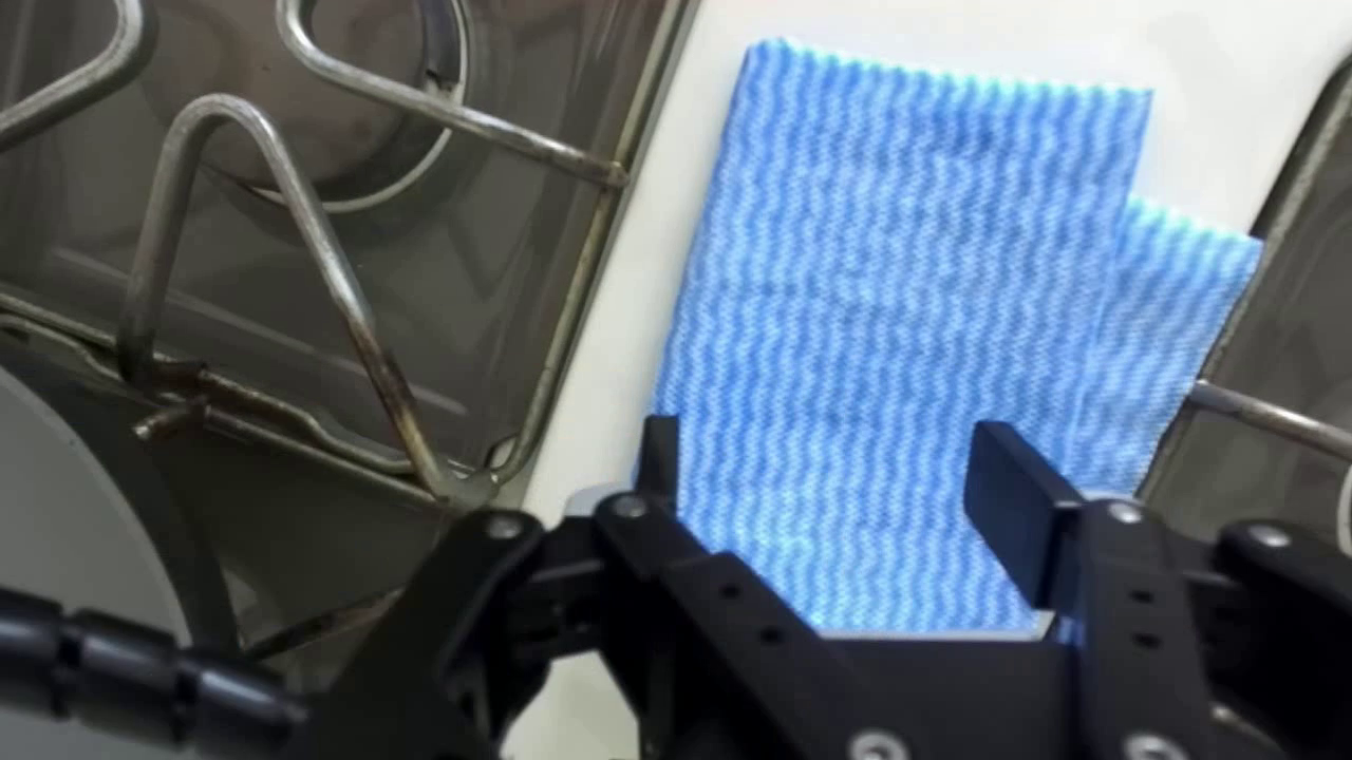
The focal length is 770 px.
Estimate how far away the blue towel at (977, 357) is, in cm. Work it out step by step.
True size ≈ 14.4 cm
Endpoints: (685, 283), (1174, 408)
Size in the image = √((1174 - 685)² + (408 - 283)²) = 505 px
Depth = focal length × true size / size in the image = 770 × 14.4 / 505 = 22.0 cm
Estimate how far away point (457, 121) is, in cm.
19.9
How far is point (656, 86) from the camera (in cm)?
22.6
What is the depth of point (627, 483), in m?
0.244
